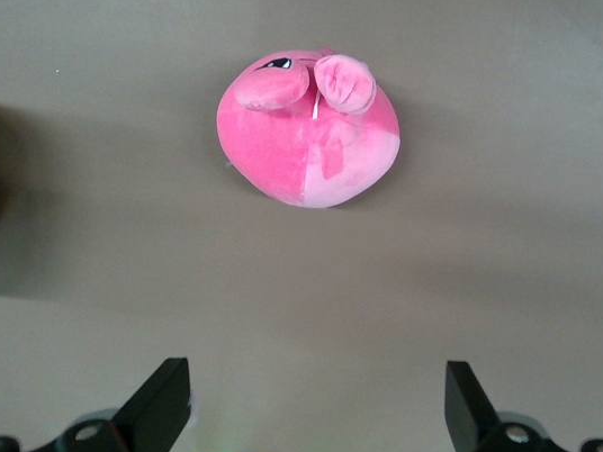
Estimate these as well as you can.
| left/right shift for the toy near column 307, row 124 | left by 2.5 cm |
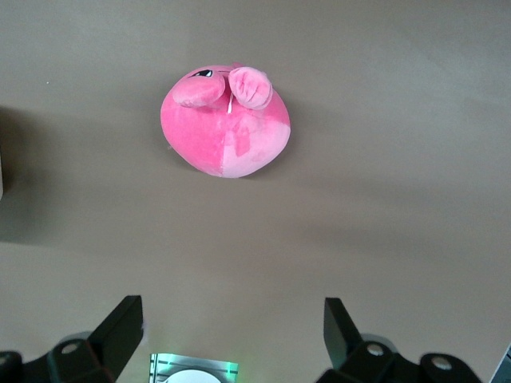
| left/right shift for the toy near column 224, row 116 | left by 2.7 cm |
